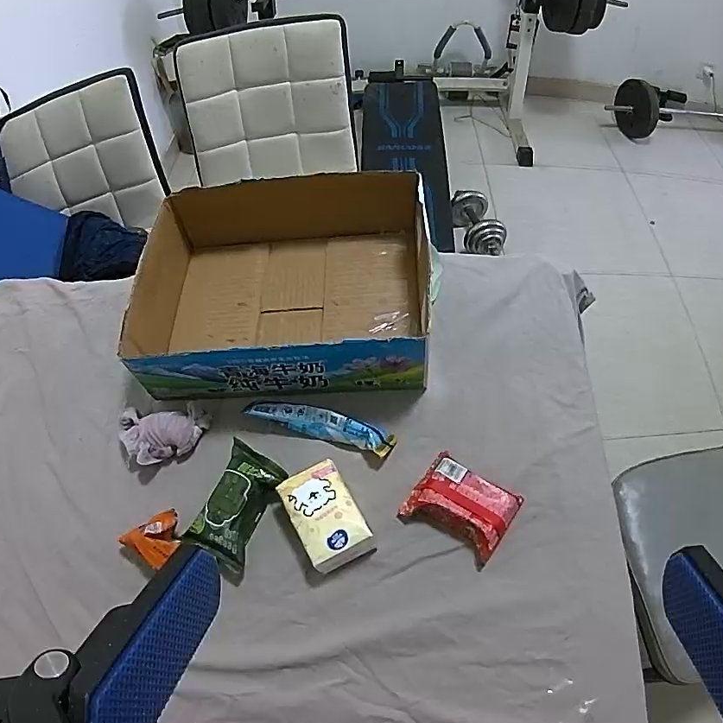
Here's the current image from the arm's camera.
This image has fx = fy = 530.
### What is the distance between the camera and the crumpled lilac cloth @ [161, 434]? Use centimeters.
approximately 50.9 centimeters

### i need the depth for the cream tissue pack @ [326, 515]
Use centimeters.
approximately 47.4 centimeters

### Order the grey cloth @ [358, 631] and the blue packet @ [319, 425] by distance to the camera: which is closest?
the grey cloth

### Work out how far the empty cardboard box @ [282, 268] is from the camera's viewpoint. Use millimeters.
approximately 658 millimeters

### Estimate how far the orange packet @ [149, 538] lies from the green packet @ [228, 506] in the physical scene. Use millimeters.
approximately 87 millimeters

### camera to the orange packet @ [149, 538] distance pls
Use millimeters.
approximately 444 millimeters

